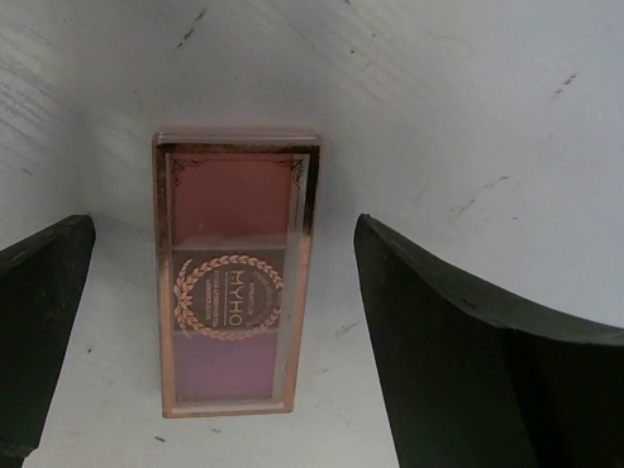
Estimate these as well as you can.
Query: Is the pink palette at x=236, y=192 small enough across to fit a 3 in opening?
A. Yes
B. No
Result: A. Yes
